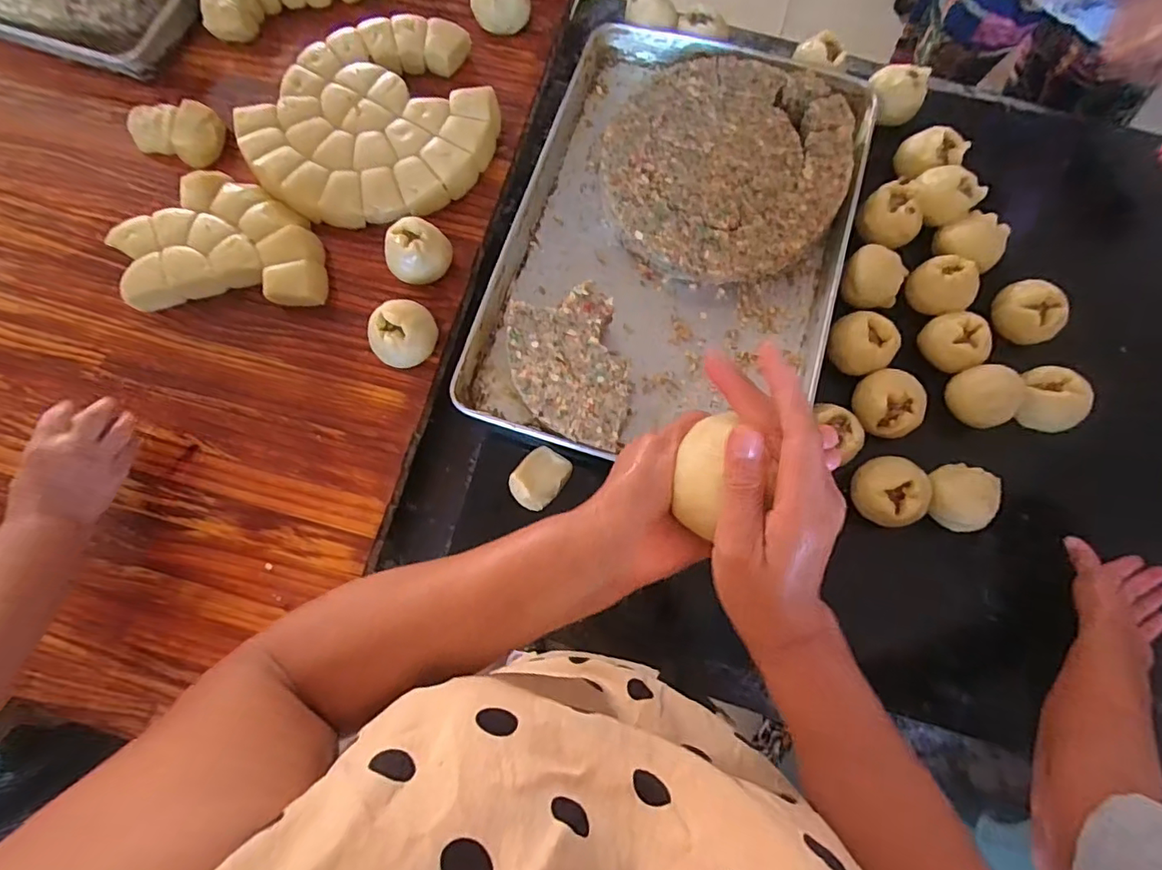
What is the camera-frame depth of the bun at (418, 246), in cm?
64.6
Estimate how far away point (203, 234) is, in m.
0.642
